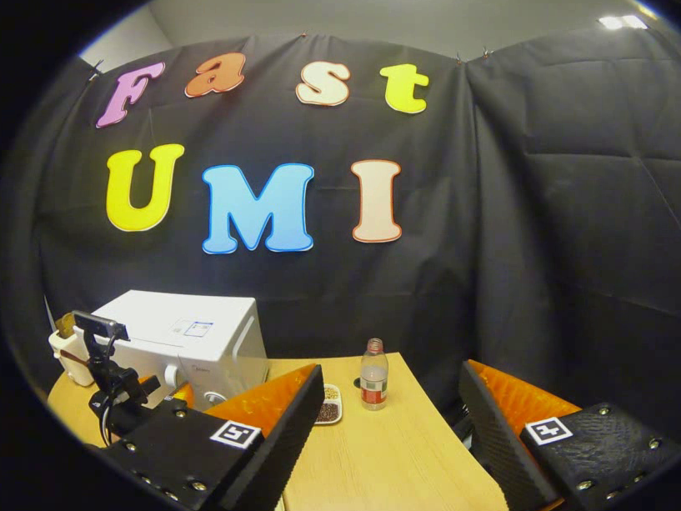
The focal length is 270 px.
Looking through the camera, the spot at pixel 466,288 is about 0.798 m away.
As far as I can tell, the spot at pixel 407,149 is 0.812 m from the camera.
A string stretched from the spot at pixel 519,69 to the spot at pixel 453,236 would measure 0.723 m.
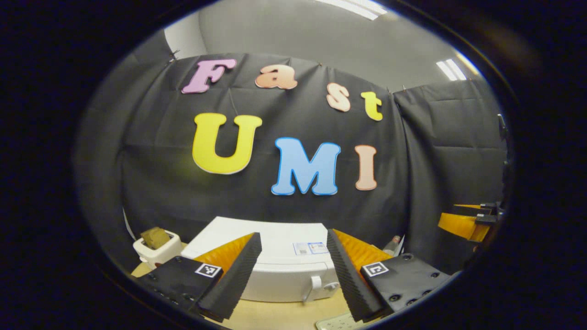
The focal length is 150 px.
Looking through the camera, the plastic bottle near 392,244 is about 0.441 m away.
As far as I can tell, the spot at pixel 198,152 is 0.597 m from the camera.
A string stretched from the spot at pixel 198,152 to the plastic bottle near 392,244 would measure 1.015 m.
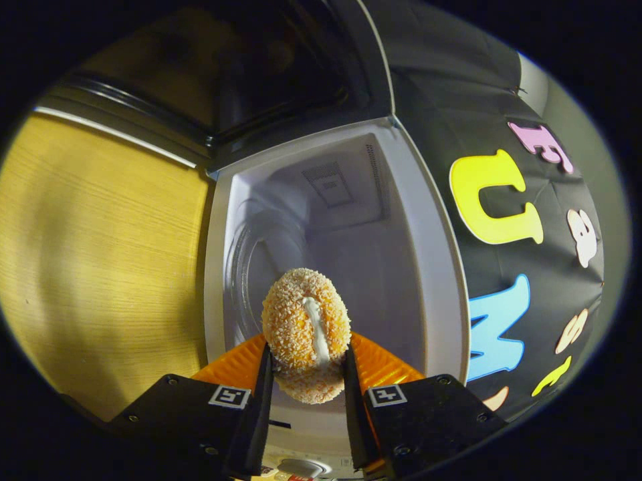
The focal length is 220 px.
Looking through the camera, the spot at pixel 265,168 is about 0.226 m away.
As far as I can tell, the microwave near 332,240 is 0.415 m from the camera.
A string stretched from the spot at pixel 460,196 to the microwave near 332,240 would measure 0.404 m.
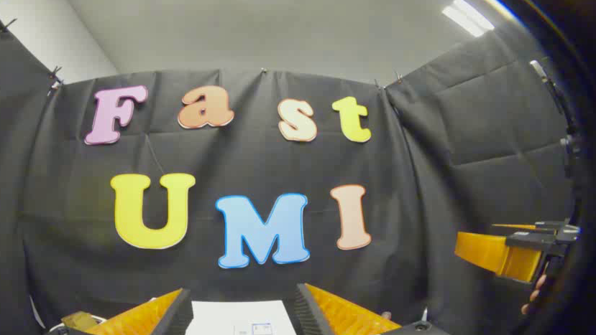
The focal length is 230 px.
Looking through the camera, the spot at pixel 291,32 is about 2.074 m away.
As far as I can tell, the spot at pixel 418,148 is 1.152 m from the camera.
A string stretched from the spot at pixel 418,148 to the spot at pixel 213,270 would measure 1.212 m.
